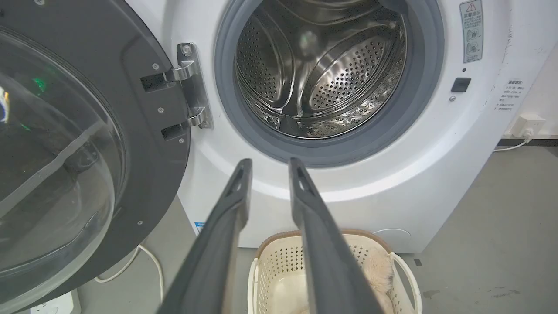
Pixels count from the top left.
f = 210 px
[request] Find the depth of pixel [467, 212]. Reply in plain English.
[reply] About 671 mm from the camera.
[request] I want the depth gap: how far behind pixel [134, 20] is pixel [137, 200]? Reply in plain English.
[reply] I'd say 88 mm.
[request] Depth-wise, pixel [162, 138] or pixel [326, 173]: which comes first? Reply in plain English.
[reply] Pretty sure it's pixel [162, 138].
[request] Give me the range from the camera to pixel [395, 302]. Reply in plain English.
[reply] The camera is 412 mm from pixel [395, 302].
